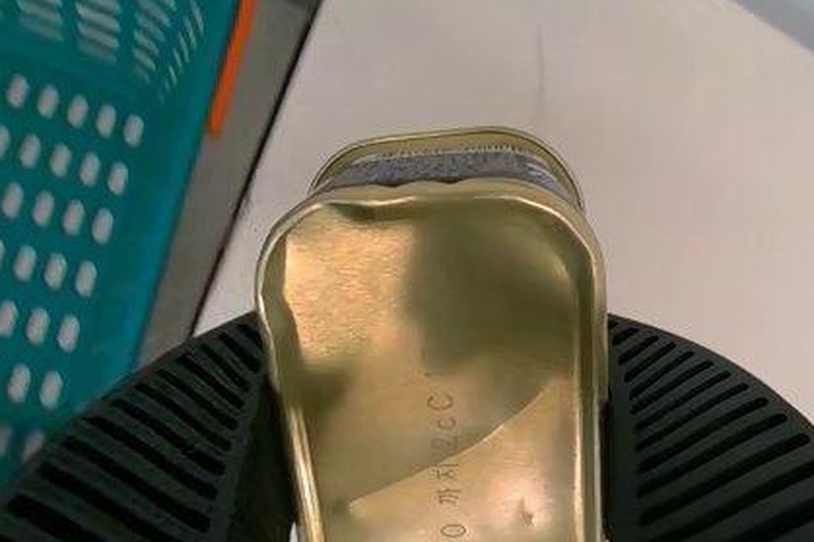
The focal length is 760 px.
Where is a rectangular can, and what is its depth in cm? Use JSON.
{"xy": [430, 290], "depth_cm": 10.3}
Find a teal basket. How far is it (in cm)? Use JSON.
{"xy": [63, 4], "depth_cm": 46.2}
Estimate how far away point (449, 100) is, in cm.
38.1
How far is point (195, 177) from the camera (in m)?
0.408
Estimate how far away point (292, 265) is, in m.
0.102
